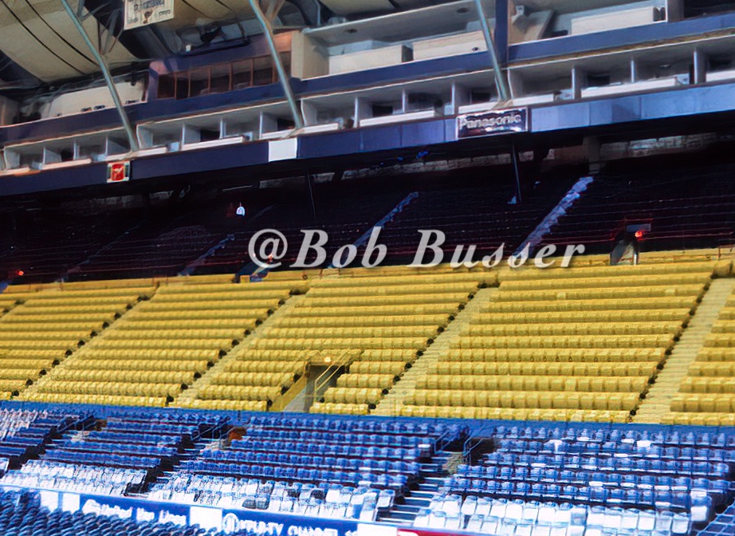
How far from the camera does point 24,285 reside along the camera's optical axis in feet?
122

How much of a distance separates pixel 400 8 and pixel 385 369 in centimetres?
1283

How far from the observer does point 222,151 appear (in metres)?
30.8

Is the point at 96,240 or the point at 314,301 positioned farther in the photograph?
the point at 96,240

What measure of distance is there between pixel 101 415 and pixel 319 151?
9.89 m

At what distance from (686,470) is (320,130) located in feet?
57.2

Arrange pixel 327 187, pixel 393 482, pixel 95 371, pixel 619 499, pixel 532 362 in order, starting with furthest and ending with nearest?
1. pixel 327 187
2. pixel 95 371
3. pixel 532 362
4. pixel 393 482
5. pixel 619 499

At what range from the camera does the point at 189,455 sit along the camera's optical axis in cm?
2119

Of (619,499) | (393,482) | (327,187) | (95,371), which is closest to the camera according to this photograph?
(619,499)

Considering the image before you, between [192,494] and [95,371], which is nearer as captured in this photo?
[192,494]

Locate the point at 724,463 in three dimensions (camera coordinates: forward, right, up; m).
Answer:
(14.83, 5.53, -3.04)

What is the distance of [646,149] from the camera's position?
2969 cm

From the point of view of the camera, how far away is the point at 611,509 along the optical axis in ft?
47.5

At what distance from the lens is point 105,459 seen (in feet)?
70.8

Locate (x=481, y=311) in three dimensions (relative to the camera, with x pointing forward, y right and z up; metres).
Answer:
(24.45, 2.90, -1.10)

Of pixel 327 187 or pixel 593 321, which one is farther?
pixel 327 187

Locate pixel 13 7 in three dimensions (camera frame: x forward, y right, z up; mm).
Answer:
(34096, -12276, 9062)

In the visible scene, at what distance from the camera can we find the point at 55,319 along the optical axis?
32438 mm

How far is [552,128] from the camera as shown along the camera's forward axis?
25379 millimetres

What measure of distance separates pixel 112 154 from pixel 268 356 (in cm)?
1428

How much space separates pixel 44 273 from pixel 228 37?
11754 mm

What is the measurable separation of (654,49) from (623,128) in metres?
2.30

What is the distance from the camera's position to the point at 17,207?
4240cm
